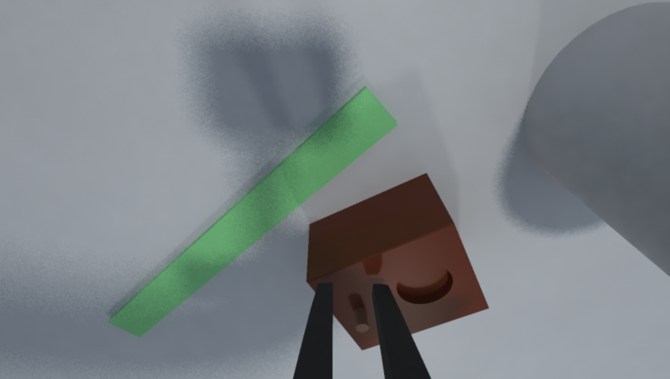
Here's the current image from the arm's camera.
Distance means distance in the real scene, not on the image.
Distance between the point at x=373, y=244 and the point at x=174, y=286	118 mm
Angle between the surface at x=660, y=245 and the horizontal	89°
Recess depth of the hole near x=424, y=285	5 mm
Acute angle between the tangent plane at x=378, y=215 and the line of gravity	0°
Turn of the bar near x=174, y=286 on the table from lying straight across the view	43°
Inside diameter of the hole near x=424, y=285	23 mm
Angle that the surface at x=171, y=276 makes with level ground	0°
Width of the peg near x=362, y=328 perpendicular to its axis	5 mm
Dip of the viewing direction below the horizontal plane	58°
